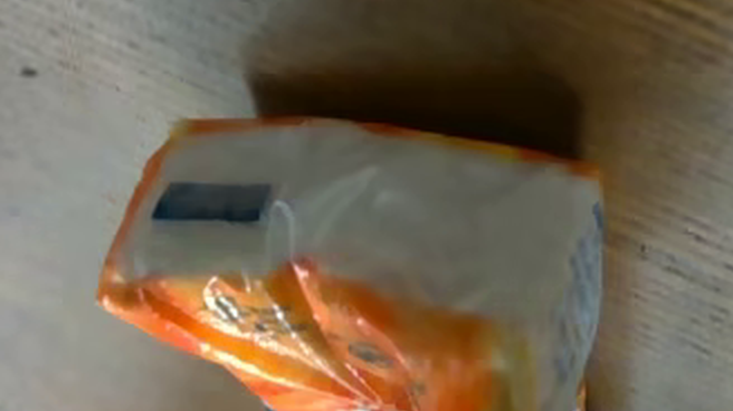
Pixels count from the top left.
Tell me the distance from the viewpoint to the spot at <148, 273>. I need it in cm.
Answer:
8.2 cm
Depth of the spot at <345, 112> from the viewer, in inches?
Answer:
3.3 in
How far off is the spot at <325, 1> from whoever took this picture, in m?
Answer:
0.073 m
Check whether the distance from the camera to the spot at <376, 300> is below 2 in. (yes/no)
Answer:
no
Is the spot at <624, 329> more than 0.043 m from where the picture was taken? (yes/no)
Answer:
yes
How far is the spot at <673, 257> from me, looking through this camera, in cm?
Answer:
7.8 cm
